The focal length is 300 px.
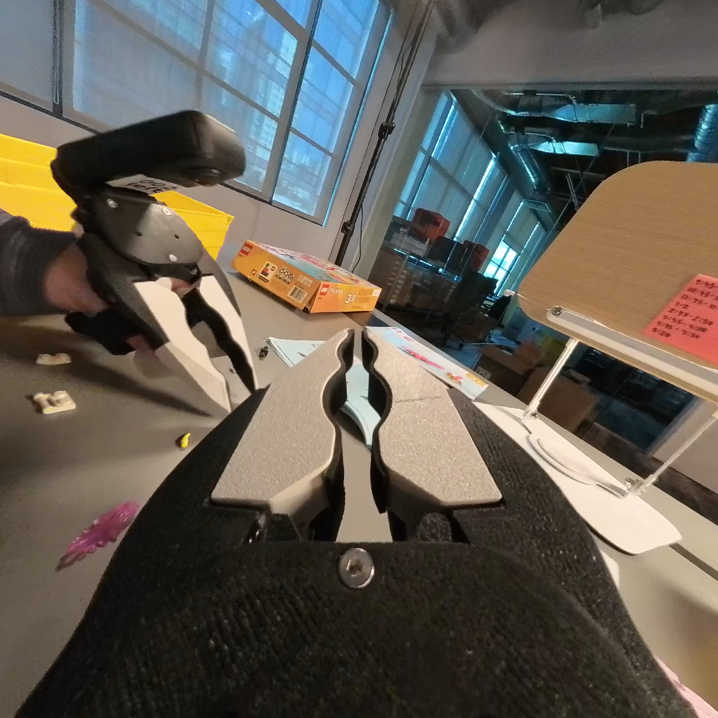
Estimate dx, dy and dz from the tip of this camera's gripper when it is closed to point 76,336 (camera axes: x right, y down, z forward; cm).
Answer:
(-23.1, -0.5, 9.3)

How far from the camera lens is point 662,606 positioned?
0.230 m

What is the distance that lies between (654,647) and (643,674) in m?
0.257

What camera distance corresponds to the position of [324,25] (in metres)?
2.650

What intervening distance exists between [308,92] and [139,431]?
3687mm

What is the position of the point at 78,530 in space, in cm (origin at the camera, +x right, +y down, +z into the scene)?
(-12.5, 7.6, 13.4)

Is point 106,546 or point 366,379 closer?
point 106,546

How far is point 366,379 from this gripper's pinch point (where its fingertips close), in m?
0.216

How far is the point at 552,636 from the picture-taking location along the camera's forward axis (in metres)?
0.043

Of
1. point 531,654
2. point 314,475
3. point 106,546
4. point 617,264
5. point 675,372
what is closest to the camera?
point 531,654

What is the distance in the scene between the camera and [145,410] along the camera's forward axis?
0.678 ft

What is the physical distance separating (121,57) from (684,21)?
361.7cm

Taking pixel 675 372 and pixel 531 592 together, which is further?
pixel 675 372

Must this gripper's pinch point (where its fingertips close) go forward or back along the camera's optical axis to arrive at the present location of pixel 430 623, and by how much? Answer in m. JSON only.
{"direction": "back", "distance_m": 0.109}

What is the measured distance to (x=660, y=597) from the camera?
0.237 m

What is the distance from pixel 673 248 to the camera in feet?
1.104

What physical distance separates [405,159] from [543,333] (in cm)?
308.2

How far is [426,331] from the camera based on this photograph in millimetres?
4131

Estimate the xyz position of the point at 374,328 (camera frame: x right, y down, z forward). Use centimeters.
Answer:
(3.1, -6.1, 60.0)

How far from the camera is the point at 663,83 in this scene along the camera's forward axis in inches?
77.83

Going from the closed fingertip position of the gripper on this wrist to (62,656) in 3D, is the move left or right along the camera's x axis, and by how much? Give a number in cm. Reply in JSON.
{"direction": "left", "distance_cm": 4.4}

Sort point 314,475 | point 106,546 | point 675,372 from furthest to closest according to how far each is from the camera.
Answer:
point 675,372 → point 106,546 → point 314,475

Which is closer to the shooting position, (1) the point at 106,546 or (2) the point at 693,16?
(1) the point at 106,546

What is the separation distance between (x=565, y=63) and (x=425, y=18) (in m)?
2.447

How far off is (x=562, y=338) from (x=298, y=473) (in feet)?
16.526

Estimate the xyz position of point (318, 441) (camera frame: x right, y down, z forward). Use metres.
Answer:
(-0.011, 0.021, 0.078)

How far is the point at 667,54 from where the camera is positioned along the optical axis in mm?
1938
